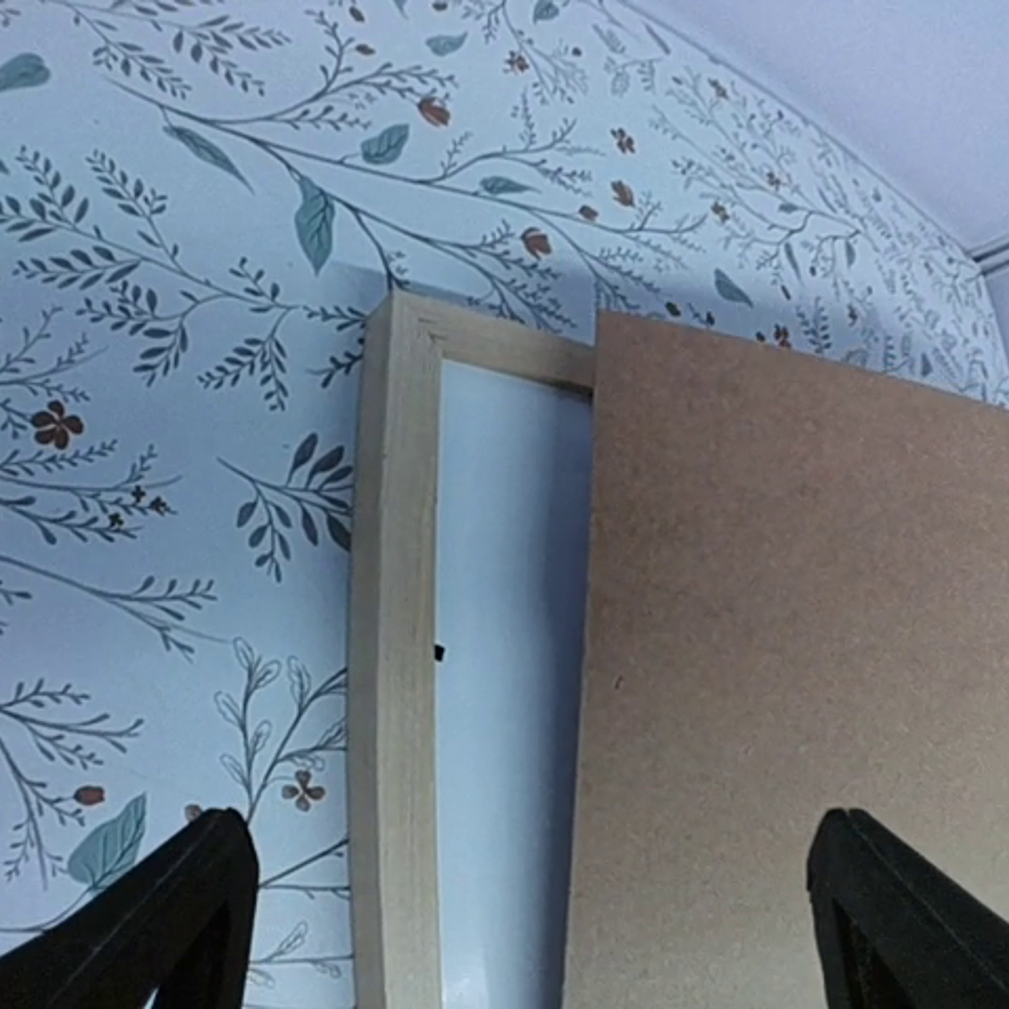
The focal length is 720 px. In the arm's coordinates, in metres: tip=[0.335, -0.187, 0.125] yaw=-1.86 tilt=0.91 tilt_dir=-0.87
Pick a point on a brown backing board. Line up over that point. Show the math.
Brown backing board: pixel (890, 598)
Spot straight below the gripper: (288, 766)
Offset right in the image ≈ 0.188 m
Offset up in the image ≈ 0.053 m
Image right, in the arm's axes = (cos(yaw), sin(yaw)) = (cos(-1.86), sin(-1.86)) = (-0.285, -0.958)
Image up, in the arm's axes = (-sin(yaw), cos(yaw)) = (0.958, -0.285)
Move = offset right * image right + offset up * image up = 0.188 * (-0.285, -0.958) + 0.053 * (0.958, -0.285) = (-0.003, -0.195) m
Target = tip + move = (0.335, -0.187) + (-0.003, -0.195) = (0.332, -0.382) m
Length of the move = sqrt((-0.003)^2 + (-0.195)^2) = 0.195 m
Already lined up (within 0.02 m)? 0.195 >= 0.02, so no
